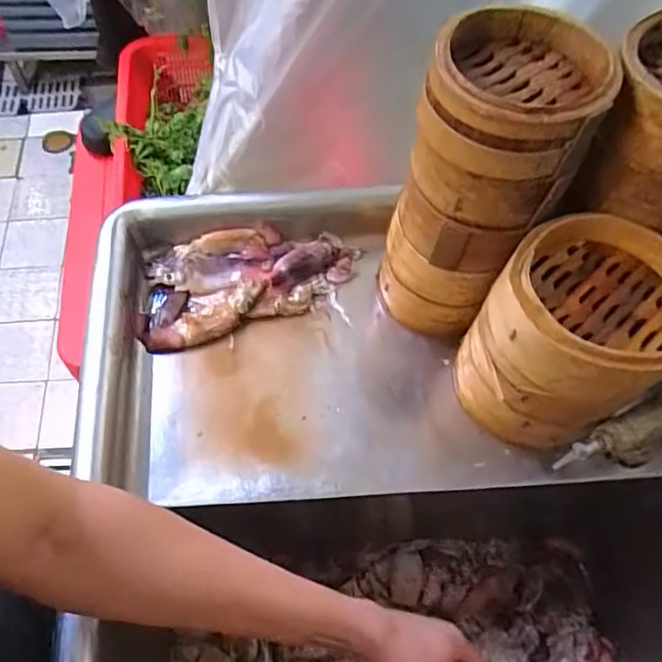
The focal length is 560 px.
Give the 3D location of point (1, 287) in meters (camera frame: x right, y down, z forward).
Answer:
(-1.019, -0.136, 1.631)

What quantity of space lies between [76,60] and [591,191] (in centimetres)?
217.0

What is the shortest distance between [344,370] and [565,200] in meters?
0.276

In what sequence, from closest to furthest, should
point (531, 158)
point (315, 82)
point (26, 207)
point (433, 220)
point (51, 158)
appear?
point (531, 158) < point (433, 220) < point (315, 82) < point (26, 207) < point (51, 158)

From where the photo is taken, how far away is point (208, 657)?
2.393ft

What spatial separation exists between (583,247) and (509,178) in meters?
0.126

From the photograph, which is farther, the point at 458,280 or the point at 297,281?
the point at 297,281

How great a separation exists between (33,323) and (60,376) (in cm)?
20.5

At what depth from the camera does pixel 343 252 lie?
0.725 meters

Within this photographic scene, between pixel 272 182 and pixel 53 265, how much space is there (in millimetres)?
1311

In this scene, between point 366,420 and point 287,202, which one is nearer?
point 366,420

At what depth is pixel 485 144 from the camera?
1.522 feet

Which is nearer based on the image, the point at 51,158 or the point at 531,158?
the point at 531,158

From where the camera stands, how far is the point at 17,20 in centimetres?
195.0

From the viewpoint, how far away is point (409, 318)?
67.2 cm

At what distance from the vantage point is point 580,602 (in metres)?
0.796

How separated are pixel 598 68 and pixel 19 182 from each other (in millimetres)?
1984

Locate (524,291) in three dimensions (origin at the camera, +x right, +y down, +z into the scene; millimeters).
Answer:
(162, -33, 500)

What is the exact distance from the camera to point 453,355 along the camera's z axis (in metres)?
0.680

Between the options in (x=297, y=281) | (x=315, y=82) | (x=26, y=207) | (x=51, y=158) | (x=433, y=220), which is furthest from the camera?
(x=51, y=158)

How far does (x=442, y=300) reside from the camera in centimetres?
62.1

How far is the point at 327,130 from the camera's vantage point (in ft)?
2.153

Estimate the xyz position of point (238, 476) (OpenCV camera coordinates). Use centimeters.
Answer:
(-9.8, 15.2, 57.0)
